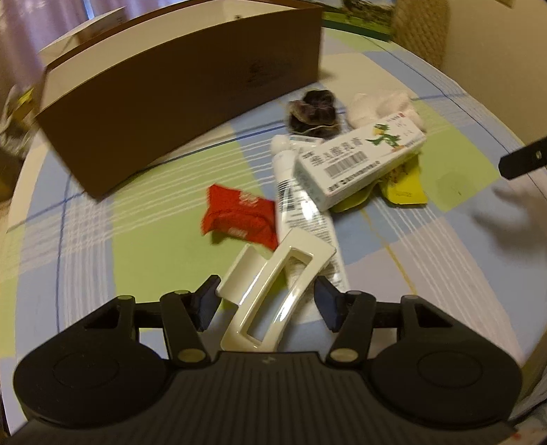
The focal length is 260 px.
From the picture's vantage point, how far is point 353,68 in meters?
0.366

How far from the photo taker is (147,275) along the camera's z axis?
0.615 ft

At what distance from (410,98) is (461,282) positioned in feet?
0.931

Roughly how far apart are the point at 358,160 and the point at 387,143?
0.116 feet

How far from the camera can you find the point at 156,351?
0.153 meters

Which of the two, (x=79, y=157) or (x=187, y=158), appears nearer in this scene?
(x=79, y=157)

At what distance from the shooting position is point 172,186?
0.237m

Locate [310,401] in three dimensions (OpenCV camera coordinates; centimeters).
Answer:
(0.8, 3.8, 4.6)

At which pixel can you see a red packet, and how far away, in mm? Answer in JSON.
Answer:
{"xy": [240, 215], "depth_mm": 186}

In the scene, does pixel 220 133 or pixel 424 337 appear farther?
pixel 220 133

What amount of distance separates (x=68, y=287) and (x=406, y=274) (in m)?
0.289

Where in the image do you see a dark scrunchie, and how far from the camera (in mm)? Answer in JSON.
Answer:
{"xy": [314, 112], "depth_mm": 245}

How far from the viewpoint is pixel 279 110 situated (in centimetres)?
29.6

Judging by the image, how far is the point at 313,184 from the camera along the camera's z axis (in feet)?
0.589

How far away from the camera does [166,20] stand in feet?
1.033

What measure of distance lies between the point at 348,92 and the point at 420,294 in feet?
0.912

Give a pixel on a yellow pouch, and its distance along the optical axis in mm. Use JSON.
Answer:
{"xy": [404, 188], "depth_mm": 218}

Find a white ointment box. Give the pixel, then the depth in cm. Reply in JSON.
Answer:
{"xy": [359, 163], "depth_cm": 18.1}

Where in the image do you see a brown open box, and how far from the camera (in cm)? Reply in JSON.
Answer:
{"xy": [178, 101], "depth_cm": 22.1}

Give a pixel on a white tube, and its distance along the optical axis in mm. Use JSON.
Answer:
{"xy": [300, 212], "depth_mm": 197}

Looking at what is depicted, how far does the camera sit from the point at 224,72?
0.232 m

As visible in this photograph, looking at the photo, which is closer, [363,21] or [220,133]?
[220,133]

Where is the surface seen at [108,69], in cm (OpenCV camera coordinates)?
(-13.2, -12.2, 15.1)
